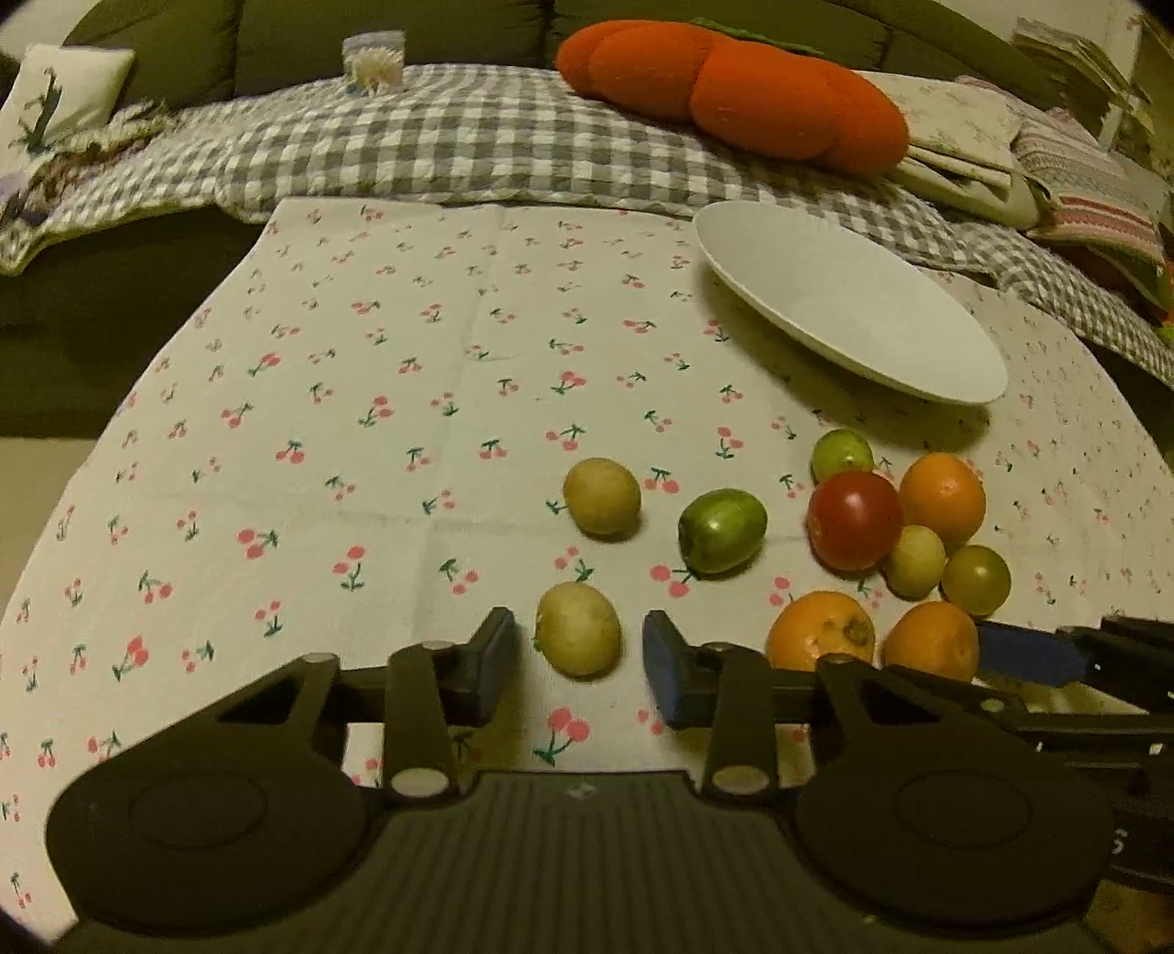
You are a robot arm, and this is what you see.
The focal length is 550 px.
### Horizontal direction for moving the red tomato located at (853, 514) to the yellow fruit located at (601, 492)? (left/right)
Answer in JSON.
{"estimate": "left"}

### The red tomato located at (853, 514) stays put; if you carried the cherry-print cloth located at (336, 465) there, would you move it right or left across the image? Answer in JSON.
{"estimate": "right"}

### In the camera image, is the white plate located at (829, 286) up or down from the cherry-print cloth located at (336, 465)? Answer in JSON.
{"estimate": "up"}

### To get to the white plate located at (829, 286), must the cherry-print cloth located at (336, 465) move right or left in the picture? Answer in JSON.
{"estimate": "right"}

